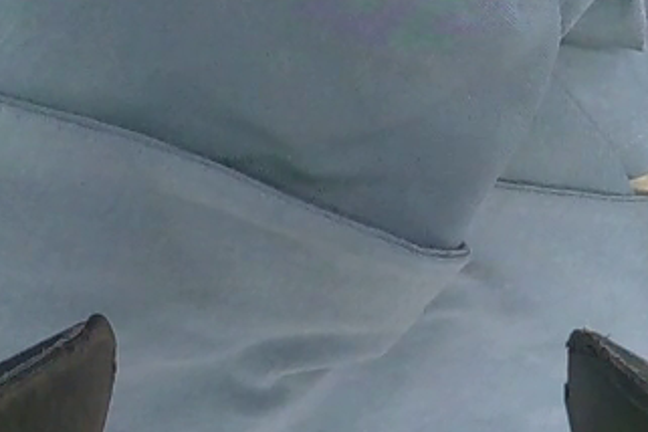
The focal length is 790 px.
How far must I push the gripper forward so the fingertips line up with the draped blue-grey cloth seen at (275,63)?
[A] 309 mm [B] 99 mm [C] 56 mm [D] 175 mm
C

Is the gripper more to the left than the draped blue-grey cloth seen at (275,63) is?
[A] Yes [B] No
B

